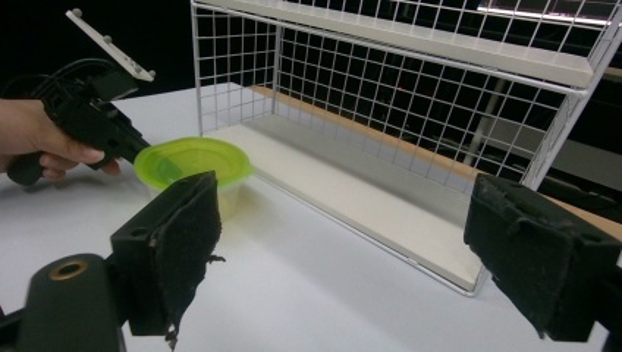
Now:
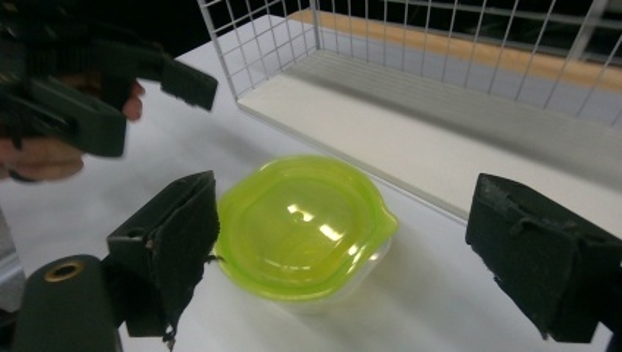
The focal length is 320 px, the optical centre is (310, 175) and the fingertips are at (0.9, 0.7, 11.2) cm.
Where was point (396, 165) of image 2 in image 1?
[326, 197]
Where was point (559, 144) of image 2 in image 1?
[432, 199]
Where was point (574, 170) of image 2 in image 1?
[440, 214]
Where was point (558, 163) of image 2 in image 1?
[431, 209]
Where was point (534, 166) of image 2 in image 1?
[418, 209]
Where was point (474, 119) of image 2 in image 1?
[381, 176]
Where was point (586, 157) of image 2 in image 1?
[447, 208]
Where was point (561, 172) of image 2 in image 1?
[433, 214]
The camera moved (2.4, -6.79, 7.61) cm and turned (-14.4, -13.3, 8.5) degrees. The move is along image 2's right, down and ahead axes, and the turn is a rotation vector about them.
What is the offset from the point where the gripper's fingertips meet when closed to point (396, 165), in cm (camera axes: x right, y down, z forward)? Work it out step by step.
Same point in image 1: (326, 197)
Lens distortion: small
With the camera's turn undone = (326, 197) rotated by (14.4, 13.3, -8.5) degrees = (401, 106)
Shift in y = 106 - 165 = -59 px
Pixels from centre = 106 - 175 = -69 px
Depth = (focal length · move down - pixels from centre · move ahead) / shift = (320 · (-6.79) - (-69) · 7.61) / (-59) = (-2172.8 - (-525.09)) / (-59) = -1647.71 / (-59) = 27.9 cm
Right of the camera = (x - centre x) · depth / focal length = (396 - 310) · 27.9 / 320 = 7.5 cm
Down from the camera = (y - centre y) · depth / focal length = (165 - 175) · 27.9 / 320 = -0.9 cm
Offset = (right, down, depth) - fingertips = (7.5, -0.9, 27.9) - (0.9, 0.7, 11.2) = (6.6, -1.6, 16.7) cm
Between the fingers? no
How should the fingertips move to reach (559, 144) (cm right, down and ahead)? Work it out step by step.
Same point in image 1: (432, 199)
Lens distortion: small
With the camera's turn undone = (432, 199) rotated by (14.4, 13.3, -8.5) degrees = (527, 88)
Shift in y = 88 - 144 = -56 px
Pixels from centre = 88 - 175 = -87 px
Depth = (focal length · move down - pixels from centre · move ahead) / shift = (320 · (-6.79) - (-87) · 7.61) / (-56) = (-2172.8 - (-662.07)) / (-56) = -1510.73 / (-56) = 27.0 cm
Right of the camera ≈ 21.3 cm
Down from the camera ≈ -2.7 cm
Offset = (right, down, depth) - fingertips = (21.3, -2.7, 27.0) - (0.9, 0.7, 11.2) = (20.4, -3.4, 15.8) cm
Between the fingers? no
